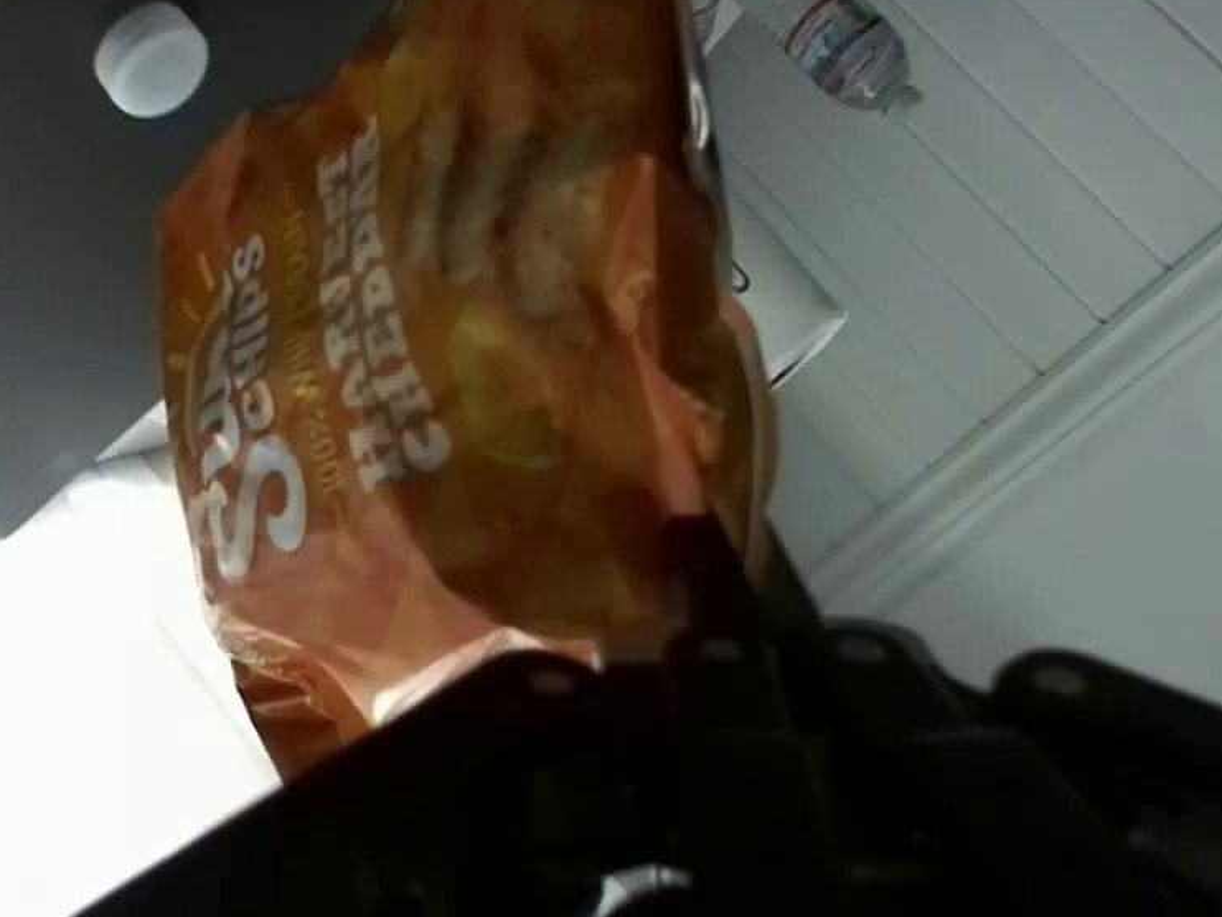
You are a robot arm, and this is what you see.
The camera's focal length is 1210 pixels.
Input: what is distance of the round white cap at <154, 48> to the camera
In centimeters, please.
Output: The camera is 28.0cm from the round white cap at <154, 48>.
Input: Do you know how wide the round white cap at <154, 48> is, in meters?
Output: I'd estimate 0.026m.
